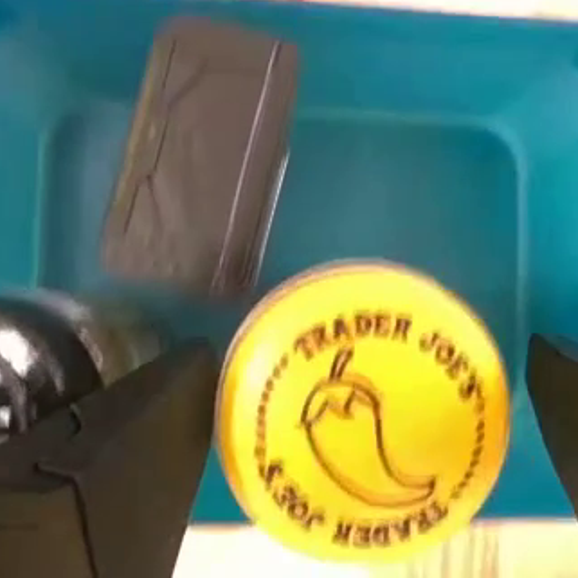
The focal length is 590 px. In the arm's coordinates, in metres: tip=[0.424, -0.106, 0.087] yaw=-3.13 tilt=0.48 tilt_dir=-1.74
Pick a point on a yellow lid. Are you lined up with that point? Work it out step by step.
Yellow lid: at (364, 398)
Where the gripper would land: (383, 361)
Offset right in the image ≈ -0.007 m
Offset up in the image ≈ -0.005 m
Image right, in the arm's axes = (cos(yaw), sin(yaw)) = (cos(-3.13), sin(-3.13)) = (-1.000, -0.012)
Image up, in the arm's axes = (-sin(yaw), cos(yaw)) = (0.012, -1.000)
Move = offset right × image right + offset up × image up = -0.007 × (-1.000, -0.012) + (-0.005) × (0.012, -1.000) = (0.007, 0.005) m
Target = tip + move = (0.424, -0.106) + (0.007, 0.005) = (0.431, -0.101) m
Length of the move = √(0.007² + 0.005²) = 0.009 m
Lined up (within 0.02 m)? 0.009 < 0.02, so yes
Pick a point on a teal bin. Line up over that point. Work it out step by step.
Teal bin: at (476, 170)
Where the gripper would land: (383, 361)
Offset right in the image ≈ 0.051 m
Offset up in the image ≈ 0.063 m
Image right, in the arm's axes = (cos(yaw), sin(yaw)) = (cos(-3.13), sin(-3.13)) = (-1.000, -0.012)
Image up, in the arm's axes = (-sin(yaw), cos(yaw)) = (0.012, -1.000)
Move = offset right × image right + offset up × image up = 0.051 × (-1.000, -0.012) + 0.063 × (0.012, -1.000) = (-0.050, -0.064) m
Target = tip + move = (0.424, -0.106) + (-0.050, -0.064) = (0.374, -0.170) m
Length of the move = √((-0.050)² + (-0.064)²) = 0.081 m
Lined up to begin with (within 0.02 m)? 0.081 ≥ 0.02, so no
